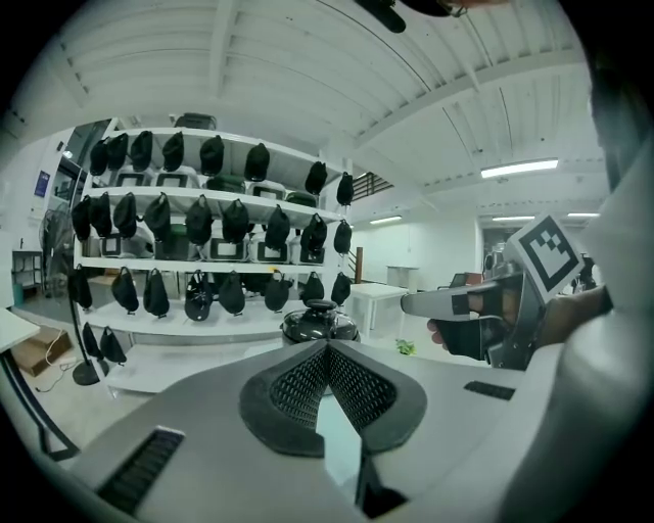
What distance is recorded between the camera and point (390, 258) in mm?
4699

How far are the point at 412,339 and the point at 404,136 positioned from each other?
293.8cm

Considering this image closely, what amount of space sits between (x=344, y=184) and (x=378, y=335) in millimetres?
2109

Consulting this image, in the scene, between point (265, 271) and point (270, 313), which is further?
point (270, 313)

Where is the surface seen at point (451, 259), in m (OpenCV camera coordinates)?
(3.225, -0.107, 3.301)

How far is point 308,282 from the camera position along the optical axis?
3.501ft

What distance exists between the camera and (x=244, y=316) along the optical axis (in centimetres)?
104.0

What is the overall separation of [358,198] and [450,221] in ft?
9.062

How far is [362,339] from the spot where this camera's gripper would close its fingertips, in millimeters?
796

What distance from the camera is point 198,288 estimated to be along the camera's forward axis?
73.8 centimetres

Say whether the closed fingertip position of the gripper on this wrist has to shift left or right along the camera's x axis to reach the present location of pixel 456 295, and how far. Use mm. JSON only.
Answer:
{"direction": "right", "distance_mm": 114}

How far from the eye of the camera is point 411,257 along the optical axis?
13.708 feet

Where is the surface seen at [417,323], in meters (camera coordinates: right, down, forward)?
(1.730, 1.102, 2.528)

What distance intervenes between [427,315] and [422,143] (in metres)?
2.757

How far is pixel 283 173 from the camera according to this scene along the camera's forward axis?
1282mm

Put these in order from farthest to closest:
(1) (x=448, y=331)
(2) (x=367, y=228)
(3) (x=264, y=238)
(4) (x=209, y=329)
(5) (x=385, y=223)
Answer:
(2) (x=367, y=228)
(5) (x=385, y=223)
(3) (x=264, y=238)
(4) (x=209, y=329)
(1) (x=448, y=331)

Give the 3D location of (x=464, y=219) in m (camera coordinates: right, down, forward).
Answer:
(3.542, -1.143, 3.050)

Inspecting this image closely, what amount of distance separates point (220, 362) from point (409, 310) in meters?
1.547

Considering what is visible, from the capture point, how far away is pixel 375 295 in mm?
1558

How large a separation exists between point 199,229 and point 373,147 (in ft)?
8.436

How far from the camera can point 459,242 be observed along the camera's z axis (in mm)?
3155

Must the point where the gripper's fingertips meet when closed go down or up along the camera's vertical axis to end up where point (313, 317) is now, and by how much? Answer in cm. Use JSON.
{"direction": "down", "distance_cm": 10.3}

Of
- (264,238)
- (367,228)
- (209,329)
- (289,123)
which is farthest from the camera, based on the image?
(367,228)

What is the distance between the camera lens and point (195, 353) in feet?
3.423

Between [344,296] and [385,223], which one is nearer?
[344,296]

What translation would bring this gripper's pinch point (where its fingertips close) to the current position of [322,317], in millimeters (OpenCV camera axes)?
(-14, 100, 324)

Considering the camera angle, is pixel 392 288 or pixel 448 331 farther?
pixel 392 288
